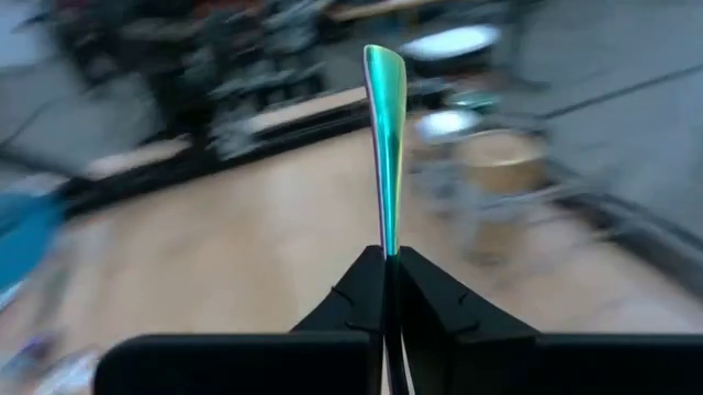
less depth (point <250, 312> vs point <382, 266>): Point <382, 266>
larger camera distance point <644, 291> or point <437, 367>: Point <644, 291>
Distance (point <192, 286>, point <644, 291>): 16 in
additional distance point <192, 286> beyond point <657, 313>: 3 in
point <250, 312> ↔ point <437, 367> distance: 12 in
